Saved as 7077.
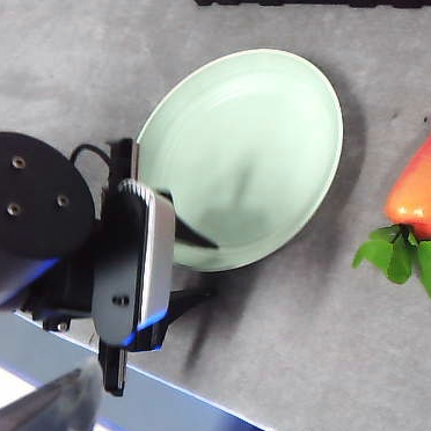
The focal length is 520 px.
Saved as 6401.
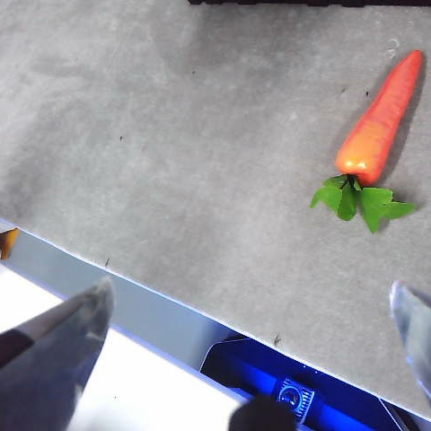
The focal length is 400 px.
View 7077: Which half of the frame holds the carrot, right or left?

Right

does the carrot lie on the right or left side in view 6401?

Right

